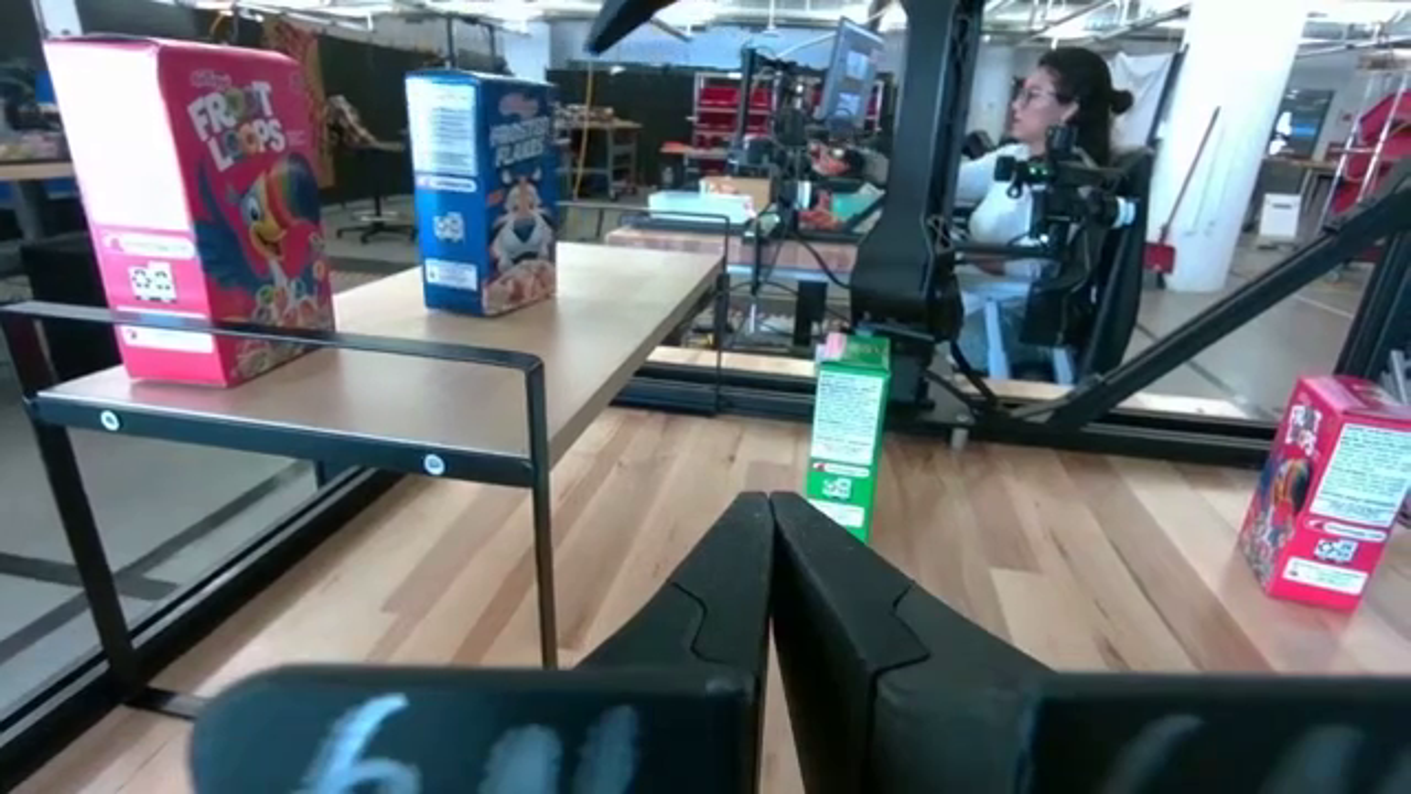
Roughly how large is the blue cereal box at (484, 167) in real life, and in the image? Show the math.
Actual size ≈ 12.0 cm
Opposite edges: (478, 74), (494, 314)
Size in the image = √((494 − 478)² + (314 − 74)²) = 241 px
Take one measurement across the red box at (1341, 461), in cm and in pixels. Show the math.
Actual size ≈ 13.4 cm
Opposite edges: (1289, 599), (1371, 385)
Size in the image = √((1371 − 1289)² + (599 − 385)²) = 229 px
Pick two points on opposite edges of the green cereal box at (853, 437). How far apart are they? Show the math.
Actual size ≈ 4.1 cm
Opposite edges: (813, 433), (881, 440)
Size in the image = √((881 − 813)² + (440 − 433)²) = 68 px
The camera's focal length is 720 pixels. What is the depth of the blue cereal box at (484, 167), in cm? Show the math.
Depth = focal length × actual size ÷ size in the image = 720 × 12.0 ÷ 241 = 35.9 cm
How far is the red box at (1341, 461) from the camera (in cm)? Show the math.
Depth = focal length × actual size ÷ size in the image = 720 × 13.4 ÷ 229 = 42.1 cm
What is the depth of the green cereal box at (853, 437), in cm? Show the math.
Depth = focal length × actual size ÷ size in the image = 720 × 4.1 ÷ 68 = 43.4 cm
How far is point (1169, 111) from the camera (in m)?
4.534
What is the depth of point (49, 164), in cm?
283.1
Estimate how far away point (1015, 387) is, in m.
0.714
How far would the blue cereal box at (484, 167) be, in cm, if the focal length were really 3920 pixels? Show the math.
Depth = focal length × actual size ÷ size in the image = 3920 × 12.0 ÷ 241 = 195.2 cm
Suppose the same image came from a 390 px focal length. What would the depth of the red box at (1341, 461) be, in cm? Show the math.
Depth = focal length × actual size ÷ size in the image = 390 × 13.4 ÷ 229 = 22.8 cm
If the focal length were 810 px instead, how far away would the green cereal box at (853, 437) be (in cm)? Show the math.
Depth = focal length × actual size ÷ size in the image = 810 × 4.1 ÷ 68 = 48.8 cm
